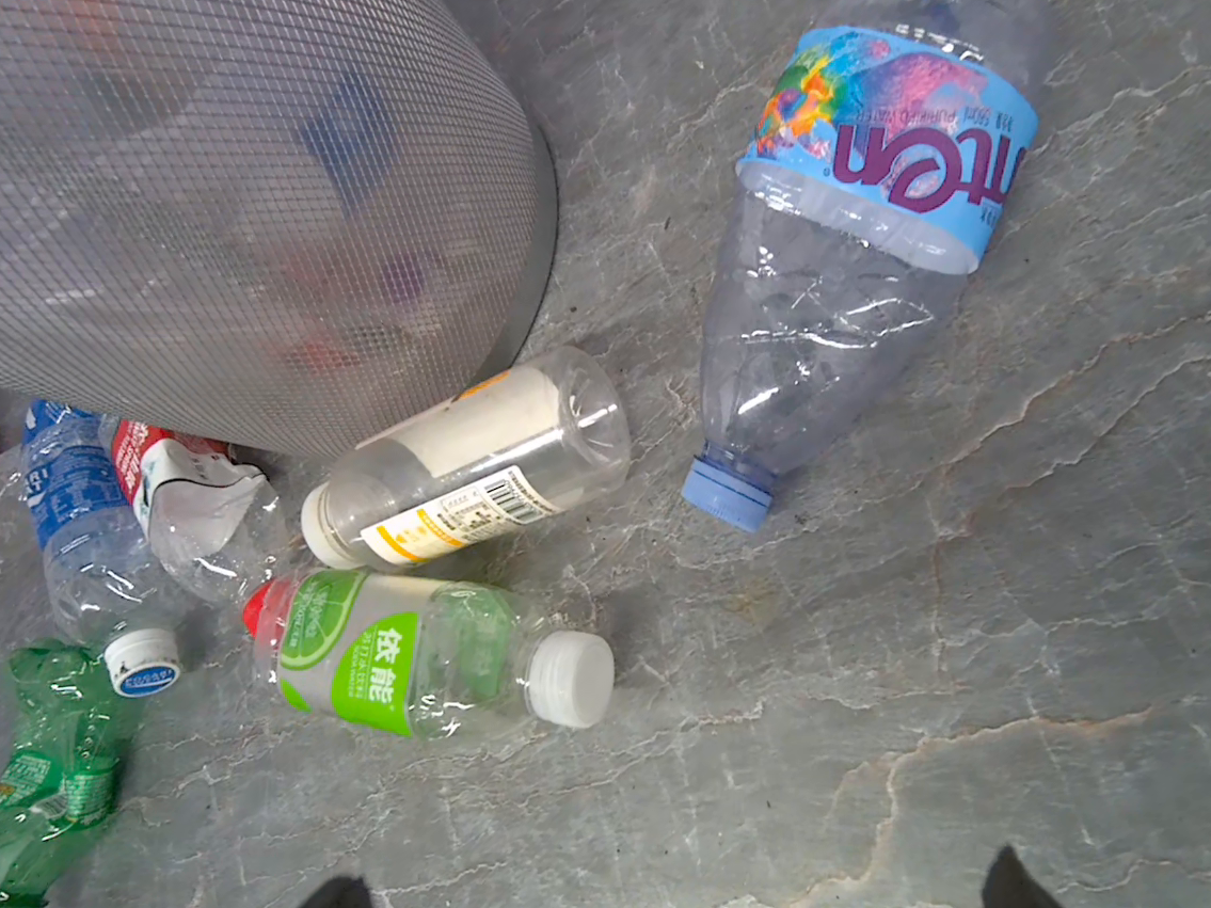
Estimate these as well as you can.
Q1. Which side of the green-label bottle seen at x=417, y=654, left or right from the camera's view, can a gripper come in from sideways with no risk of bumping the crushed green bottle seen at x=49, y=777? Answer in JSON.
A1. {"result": "right"}

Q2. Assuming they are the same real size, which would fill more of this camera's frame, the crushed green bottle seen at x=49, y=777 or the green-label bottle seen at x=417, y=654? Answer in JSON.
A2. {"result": "the green-label bottle"}

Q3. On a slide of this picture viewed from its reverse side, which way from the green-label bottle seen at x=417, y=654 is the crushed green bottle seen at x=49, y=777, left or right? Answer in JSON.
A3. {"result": "right"}

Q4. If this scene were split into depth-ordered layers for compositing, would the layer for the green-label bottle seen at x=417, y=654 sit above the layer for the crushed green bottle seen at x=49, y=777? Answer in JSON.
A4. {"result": "yes"}

